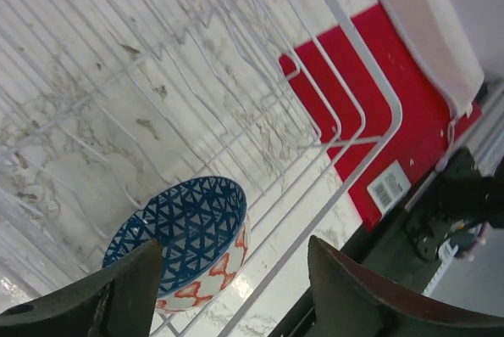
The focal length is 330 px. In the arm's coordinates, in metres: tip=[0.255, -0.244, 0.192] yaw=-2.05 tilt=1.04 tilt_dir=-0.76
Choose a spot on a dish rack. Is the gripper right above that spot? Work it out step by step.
Dish rack: at (100, 102)
Going straight down, the gripper lands at: (156, 240)
Offset right in the picture ≈ -0.054 m
Offset up in the picture ≈ 0.123 m
Picture right, in the arm's axes = (cos(yaw), sin(yaw)) = (cos(-2.05), sin(-2.05)) = (-0.461, -0.887)
Picture up, in the arm's axes = (-sin(yaw), cos(yaw)) = (0.887, -0.461)
Move = offset right × picture right + offset up × picture up = -0.054 × (-0.461, -0.887) + 0.123 × (0.887, -0.461) = (0.134, -0.009) m
Goal = tip + move = (0.255, -0.244) + (0.134, -0.009) = (0.389, -0.253) m
Distance to move = √(0.134² + (-0.009)²) = 0.134 m
Lined up (within 0.02 m)? 0.134 ≥ 0.02, so no
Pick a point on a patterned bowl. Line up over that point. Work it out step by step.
Patterned bowl: at (197, 218)
Going straight down, the gripper lands at: (156, 240)
Offset right in the picture ≈ 0.027 m
Offset up in the picture ≈ 0.019 m
Picture right, in the arm's axes = (cos(yaw), sin(yaw)) = (cos(-2.05), sin(-2.05)) = (-0.461, -0.887)
Picture up, in the arm's axes = (-sin(yaw), cos(yaw)) = (0.887, -0.461)
Move = offset right × picture right + offset up × picture up = 0.027 × (-0.461, -0.887) + 0.019 × (0.887, -0.461) = (0.004, -0.033) m
Goal = tip + move = (0.255, -0.244) + (0.004, -0.033) = (0.259, -0.277) m
Distance to move = √(0.004² + (-0.033)²) = 0.033 m
Already lined up (within 0.02 m)? 0.033 ≥ 0.02, so no
